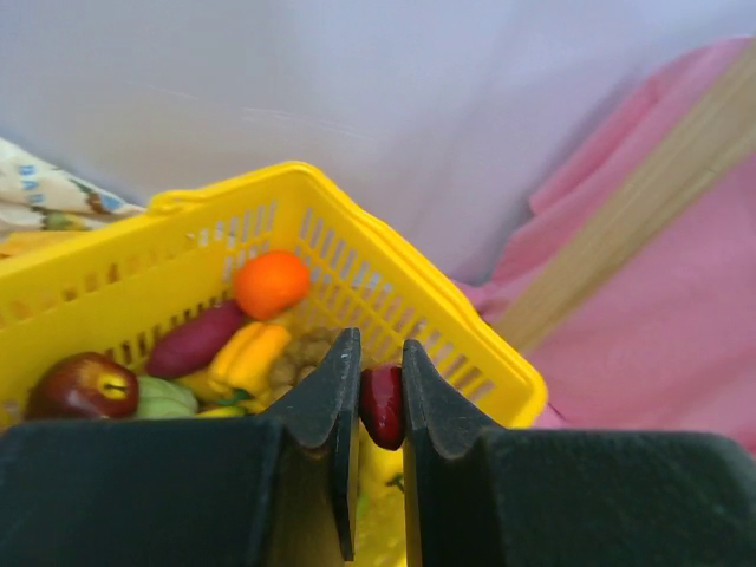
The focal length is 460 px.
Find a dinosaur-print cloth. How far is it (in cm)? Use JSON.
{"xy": [43, 197], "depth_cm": 48.5}
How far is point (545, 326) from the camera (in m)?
0.420
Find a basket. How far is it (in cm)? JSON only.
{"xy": [106, 289], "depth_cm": 35.7}
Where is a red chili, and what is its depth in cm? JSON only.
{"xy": [382, 404], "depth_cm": 10.9}
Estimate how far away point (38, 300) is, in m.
0.316
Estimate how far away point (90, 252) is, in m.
0.323
